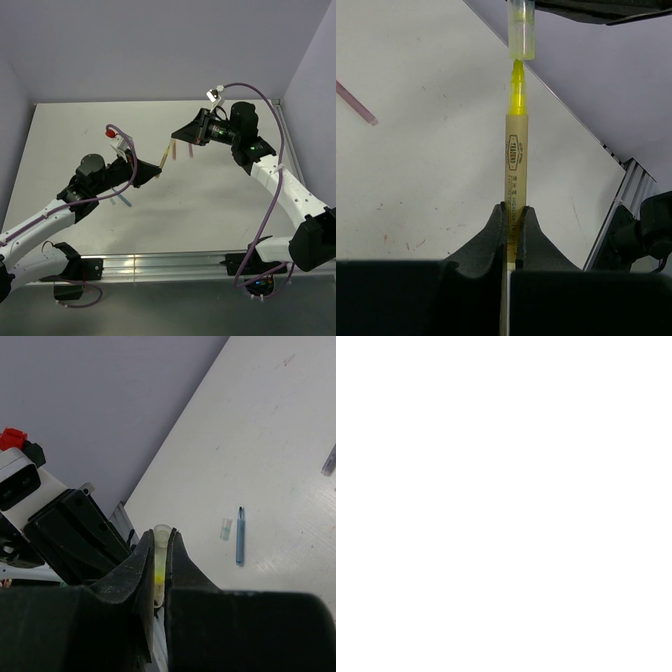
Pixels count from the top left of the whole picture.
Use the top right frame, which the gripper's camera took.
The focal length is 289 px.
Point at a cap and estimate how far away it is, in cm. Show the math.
Location: (521, 29)
Edges: (508, 30), (533, 30)
Apparent size = 533 - 508 = 25 px
Real size ≈ 1.2 cm
Distance = focal length * real size / apparent size = 289 * 1.2 / 25 = 13.9 cm
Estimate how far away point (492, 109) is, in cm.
54.4
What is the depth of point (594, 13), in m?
0.158
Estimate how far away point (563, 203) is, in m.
0.532
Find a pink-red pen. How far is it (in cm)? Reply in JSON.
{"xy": [342, 89], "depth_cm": 38.7}
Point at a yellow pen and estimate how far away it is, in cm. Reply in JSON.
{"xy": [516, 162], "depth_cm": 13.2}
